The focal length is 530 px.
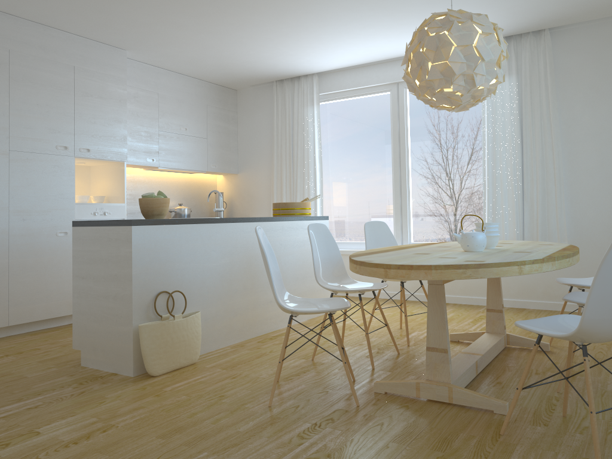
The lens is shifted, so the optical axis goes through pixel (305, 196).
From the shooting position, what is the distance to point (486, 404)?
2.51 m

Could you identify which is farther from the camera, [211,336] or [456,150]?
[456,150]

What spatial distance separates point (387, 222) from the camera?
6.12 m

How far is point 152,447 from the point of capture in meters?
2.20

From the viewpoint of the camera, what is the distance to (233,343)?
13.0 feet

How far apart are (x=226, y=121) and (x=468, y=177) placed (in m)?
3.23

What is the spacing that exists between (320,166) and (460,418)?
4311mm

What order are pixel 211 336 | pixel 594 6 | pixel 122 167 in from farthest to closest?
pixel 122 167
pixel 594 6
pixel 211 336

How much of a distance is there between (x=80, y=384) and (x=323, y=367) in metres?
1.43

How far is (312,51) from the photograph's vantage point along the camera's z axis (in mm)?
5633

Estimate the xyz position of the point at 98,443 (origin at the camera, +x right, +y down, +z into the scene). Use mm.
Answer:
(-883, 1051, 2249)

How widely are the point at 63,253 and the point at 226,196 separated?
2.81 meters

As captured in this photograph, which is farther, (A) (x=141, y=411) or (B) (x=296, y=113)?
(B) (x=296, y=113)

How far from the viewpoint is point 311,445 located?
218 cm

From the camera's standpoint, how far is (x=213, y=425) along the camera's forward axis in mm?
2411

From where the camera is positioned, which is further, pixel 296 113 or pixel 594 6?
pixel 296 113

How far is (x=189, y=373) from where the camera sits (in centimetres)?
323

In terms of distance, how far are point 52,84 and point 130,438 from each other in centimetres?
356

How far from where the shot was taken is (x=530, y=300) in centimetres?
519

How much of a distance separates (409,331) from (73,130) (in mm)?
3504

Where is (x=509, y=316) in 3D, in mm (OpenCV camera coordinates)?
(1855, 1097, 4821)

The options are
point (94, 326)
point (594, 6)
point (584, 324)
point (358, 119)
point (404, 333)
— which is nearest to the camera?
point (584, 324)

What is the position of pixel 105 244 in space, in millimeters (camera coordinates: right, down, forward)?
(-1273, 305, 3358)
